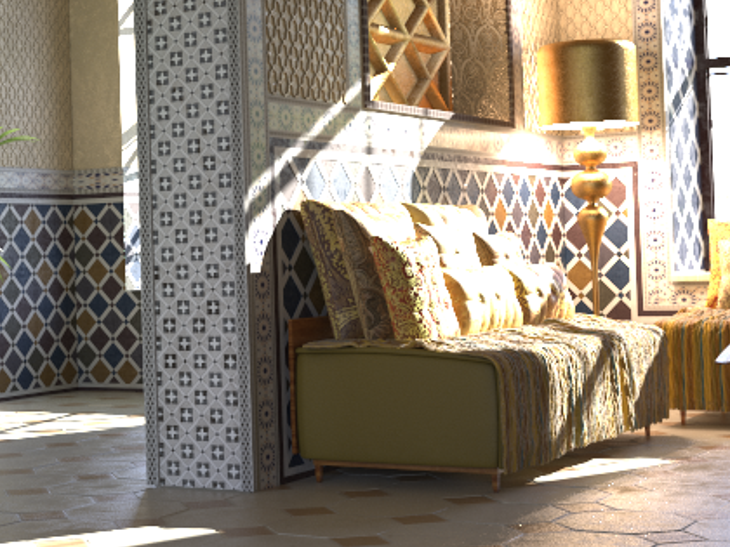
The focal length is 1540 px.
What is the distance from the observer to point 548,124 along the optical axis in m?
11.6

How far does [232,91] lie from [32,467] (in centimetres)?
285

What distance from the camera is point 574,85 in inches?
452

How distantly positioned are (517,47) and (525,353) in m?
4.13

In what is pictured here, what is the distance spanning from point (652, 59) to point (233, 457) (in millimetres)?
5678

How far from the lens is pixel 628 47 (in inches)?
455

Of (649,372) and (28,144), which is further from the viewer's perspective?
(28,144)

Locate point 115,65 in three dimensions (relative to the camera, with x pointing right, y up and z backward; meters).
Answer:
(-2.43, 2.03, -14.81)

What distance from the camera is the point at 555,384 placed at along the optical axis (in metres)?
8.62

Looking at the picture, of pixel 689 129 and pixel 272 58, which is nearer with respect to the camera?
pixel 272 58

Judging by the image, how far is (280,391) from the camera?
863 centimetres

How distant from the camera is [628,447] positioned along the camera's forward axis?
995cm

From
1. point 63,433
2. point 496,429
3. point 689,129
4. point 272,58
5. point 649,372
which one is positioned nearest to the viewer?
point 496,429

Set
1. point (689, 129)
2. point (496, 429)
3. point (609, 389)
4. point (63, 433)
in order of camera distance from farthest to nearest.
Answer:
1. point (689, 129)
2. point (63, 433)
3. point (609, 389)
4. point (496, 429)

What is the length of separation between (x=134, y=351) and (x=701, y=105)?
18.8 feet

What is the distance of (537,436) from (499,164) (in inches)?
141

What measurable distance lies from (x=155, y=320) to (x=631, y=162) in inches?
206

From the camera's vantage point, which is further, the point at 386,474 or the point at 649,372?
the point at 649,372

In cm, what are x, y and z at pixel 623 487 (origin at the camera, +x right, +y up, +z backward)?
(135, -112, -831)

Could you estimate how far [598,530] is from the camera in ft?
23.1

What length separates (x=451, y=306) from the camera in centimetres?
885

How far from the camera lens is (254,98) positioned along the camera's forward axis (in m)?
8.45

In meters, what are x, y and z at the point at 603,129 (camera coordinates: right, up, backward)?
(1.92, 1.17, -12.58)
